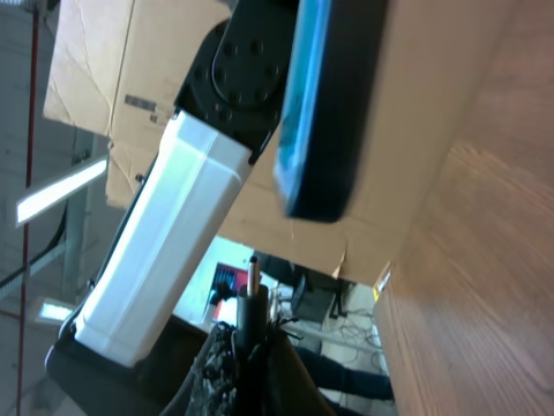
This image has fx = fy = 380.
**Question:** What depth does the camera see point (36,46) at in millimeters? A rough figure will do.
**Answer:** 2836 mm

**Question:** How far does the camera sit from point (507,314) in millimeters? A rough figure will do.
**Answer:** 455 mm

**Question:** Distance of point (2,160) from the lens in millimeters? A rough figure will do.
**Answer:** 3078 mm

**Question:** Measure the straight-line distance from point (548,198) to point (36,46). Give it in millimeters. A rough figure will do.
**Answer:** 3491 mm

